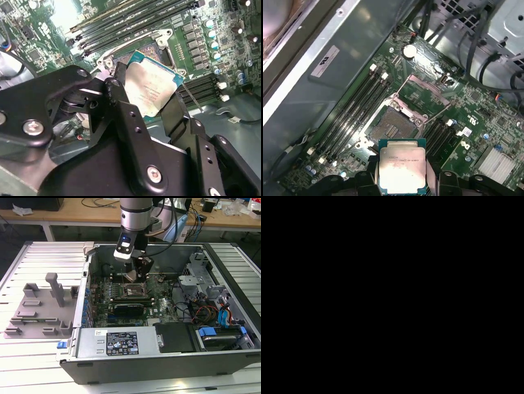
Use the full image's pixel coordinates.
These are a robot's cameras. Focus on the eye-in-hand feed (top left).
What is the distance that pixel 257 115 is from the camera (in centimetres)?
21.2

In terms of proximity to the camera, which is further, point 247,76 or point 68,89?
point 247,76

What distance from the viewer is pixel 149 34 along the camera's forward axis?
0.22 m

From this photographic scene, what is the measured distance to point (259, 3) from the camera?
0.612ft

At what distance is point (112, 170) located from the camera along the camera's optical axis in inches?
2.54

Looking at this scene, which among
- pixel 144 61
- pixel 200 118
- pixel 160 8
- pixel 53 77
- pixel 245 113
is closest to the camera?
pixel 53 77

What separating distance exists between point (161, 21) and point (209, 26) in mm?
55

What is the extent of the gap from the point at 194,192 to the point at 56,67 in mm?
232

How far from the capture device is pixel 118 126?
0.266 feet

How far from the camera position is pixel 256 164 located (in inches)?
6.48

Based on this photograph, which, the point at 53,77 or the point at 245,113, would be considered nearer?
the point at 53,77

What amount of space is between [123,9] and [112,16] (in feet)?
0.05

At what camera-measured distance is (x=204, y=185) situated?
0.225 feet

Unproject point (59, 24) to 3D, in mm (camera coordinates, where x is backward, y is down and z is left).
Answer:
(-217, -88, 86)

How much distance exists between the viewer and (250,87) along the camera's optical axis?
24.7 centimetres

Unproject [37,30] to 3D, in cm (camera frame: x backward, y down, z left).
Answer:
(-22.3, -8.3, 11.3)

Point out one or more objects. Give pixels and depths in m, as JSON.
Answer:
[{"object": "cpu", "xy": [150, 85], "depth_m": 0.143}]

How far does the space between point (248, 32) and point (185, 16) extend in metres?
0.08
